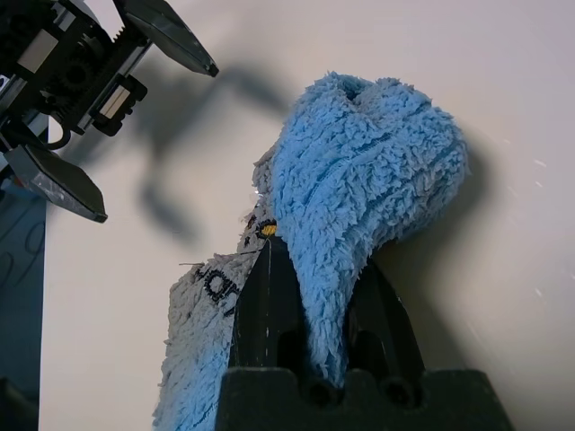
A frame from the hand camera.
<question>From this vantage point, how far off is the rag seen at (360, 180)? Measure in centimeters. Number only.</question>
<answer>9.2</answer>
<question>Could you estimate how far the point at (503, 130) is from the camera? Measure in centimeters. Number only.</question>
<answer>12.8</answer>
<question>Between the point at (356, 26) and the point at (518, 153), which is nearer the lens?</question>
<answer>point at (518, 153)</answer>
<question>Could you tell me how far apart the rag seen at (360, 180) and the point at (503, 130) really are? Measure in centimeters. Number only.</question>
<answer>7.3</answer>
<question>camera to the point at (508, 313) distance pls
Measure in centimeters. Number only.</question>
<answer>10.8</answer>
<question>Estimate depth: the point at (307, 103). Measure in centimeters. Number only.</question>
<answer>10.8</answer>
